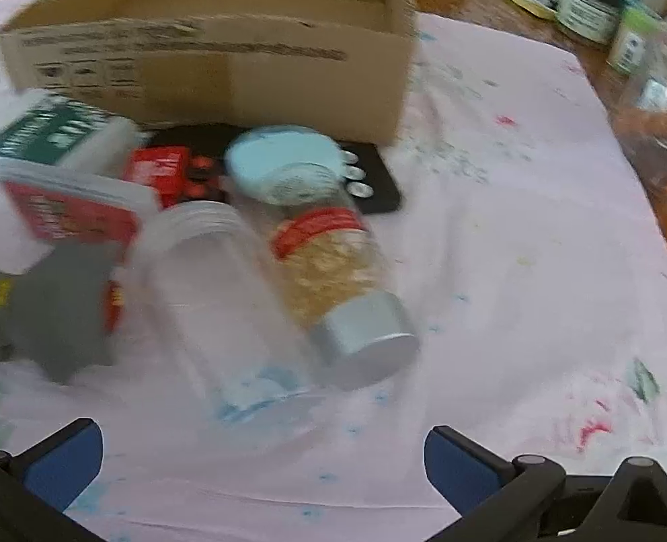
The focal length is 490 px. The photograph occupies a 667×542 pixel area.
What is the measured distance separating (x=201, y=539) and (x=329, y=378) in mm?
78

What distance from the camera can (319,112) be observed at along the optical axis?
0.276 metres

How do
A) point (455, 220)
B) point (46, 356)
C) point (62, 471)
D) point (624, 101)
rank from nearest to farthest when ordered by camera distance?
point (62, 471) → point (46, 356) → point (455, 220) → point (624, 101)

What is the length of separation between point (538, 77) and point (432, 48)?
0.101m

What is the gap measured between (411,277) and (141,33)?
0.634ft

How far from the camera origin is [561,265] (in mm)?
262

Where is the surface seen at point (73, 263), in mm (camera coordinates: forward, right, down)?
(177, -101, -4)

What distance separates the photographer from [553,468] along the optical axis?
8.6 centimetres

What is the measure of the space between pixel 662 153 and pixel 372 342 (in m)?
0.306

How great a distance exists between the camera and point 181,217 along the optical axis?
0.185m

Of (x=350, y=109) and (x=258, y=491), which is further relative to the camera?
(x=350, y=109)

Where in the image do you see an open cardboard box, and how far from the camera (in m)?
(214, 52), 0.248 m

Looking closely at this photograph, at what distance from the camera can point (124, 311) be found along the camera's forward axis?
20.9cm

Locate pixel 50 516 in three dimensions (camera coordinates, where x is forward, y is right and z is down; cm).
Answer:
(6.0, -4.2, 3.7)

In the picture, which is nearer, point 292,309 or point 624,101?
point 292,309

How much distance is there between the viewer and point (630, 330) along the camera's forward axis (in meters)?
0.240

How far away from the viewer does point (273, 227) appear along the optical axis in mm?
204

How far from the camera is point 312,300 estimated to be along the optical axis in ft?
0.614
